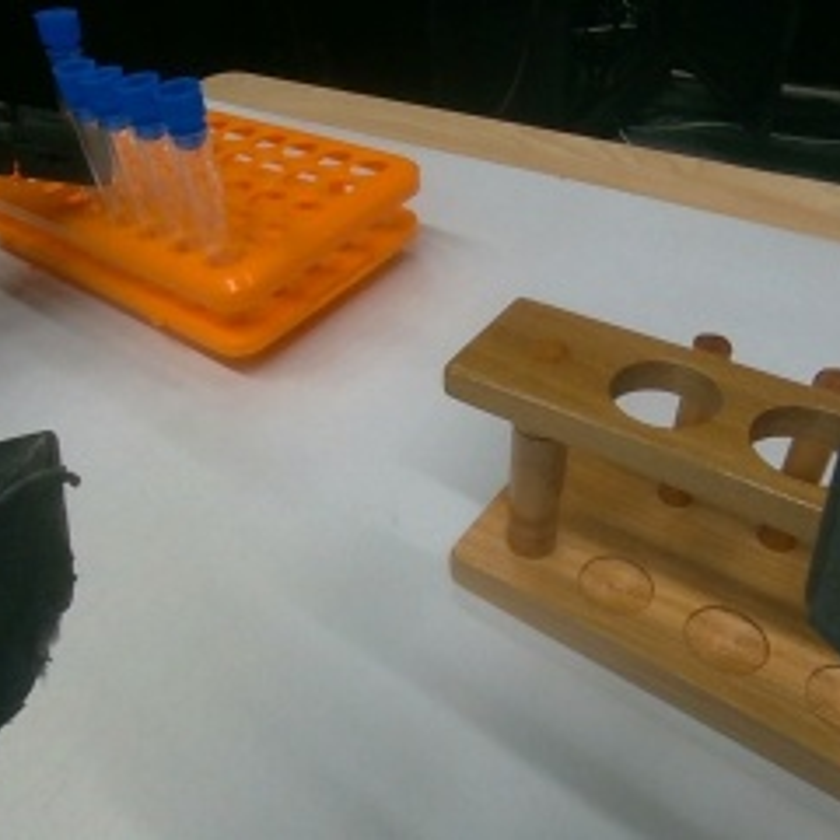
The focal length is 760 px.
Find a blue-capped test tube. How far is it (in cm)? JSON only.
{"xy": [183, 99], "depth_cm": 25.1}
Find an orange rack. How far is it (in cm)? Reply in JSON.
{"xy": [316, 190], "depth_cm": 33.8}
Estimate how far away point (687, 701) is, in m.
0.192
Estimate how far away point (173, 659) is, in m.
0.226
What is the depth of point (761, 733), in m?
0.181
